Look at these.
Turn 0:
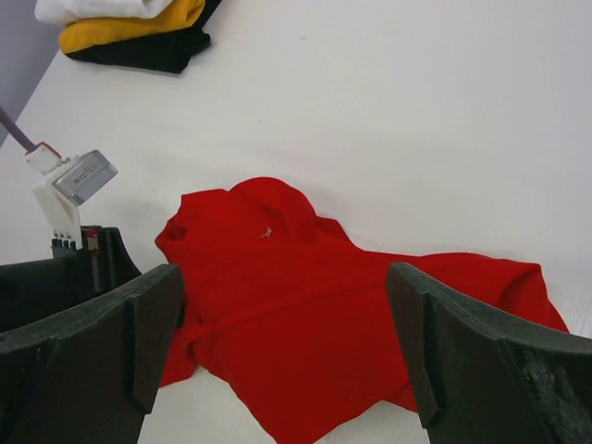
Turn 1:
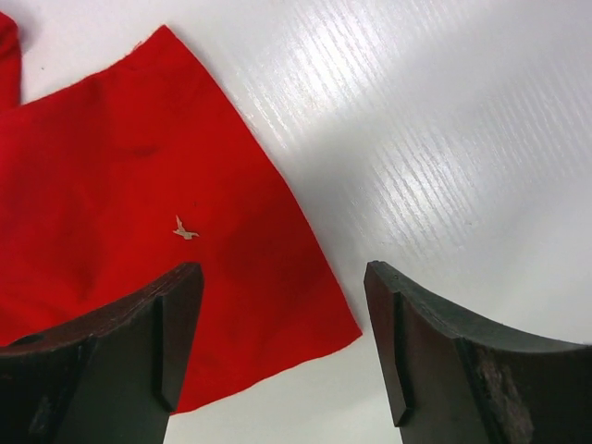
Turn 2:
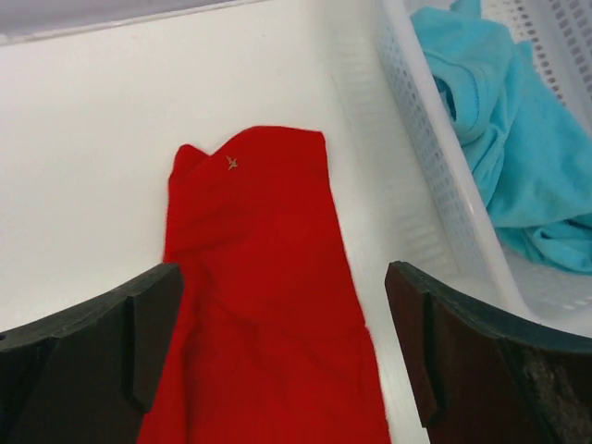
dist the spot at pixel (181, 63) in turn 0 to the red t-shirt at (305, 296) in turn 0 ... 14 in
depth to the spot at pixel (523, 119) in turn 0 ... 12 in
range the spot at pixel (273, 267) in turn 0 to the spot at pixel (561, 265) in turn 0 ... 9 in
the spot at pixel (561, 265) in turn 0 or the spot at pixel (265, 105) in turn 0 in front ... the spot at pixel (561, 265) in turn 0
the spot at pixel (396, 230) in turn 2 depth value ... 13 in
